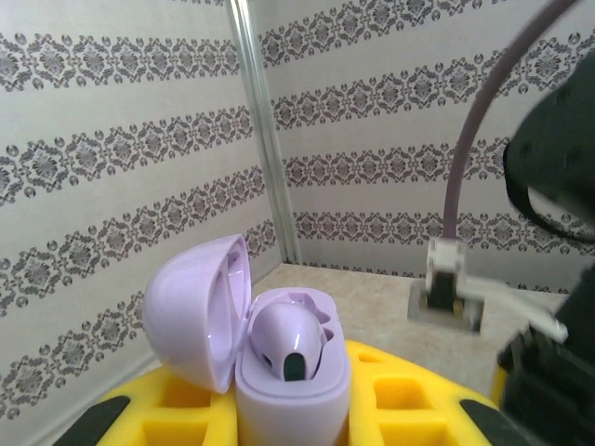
Input: From where this photo was taken, how far away is the case at x=293, y=395? Answer in a sentence.
Output: The camera is 2.3 in from the case at x=293, y=395.
Input: Give the depth of point x=517, y=239 relative to the camera. Answer in a sentence.
Output: The depth is 24.9 in.
Input: Now find how far point x=442, y=98 is from the case at x=293, y=395. Tell me briefly.
Output: ~26.2 in
Input: I want to know how far point x=383, y=70 is from point x=517, y=239. Tell me briefly.
Output: ~15.0 in
Input: Which is further off, point x=442, y=98 or point x=276, y=209? Answer in a sentence.
Output: The more distant is point x=276, y=209.
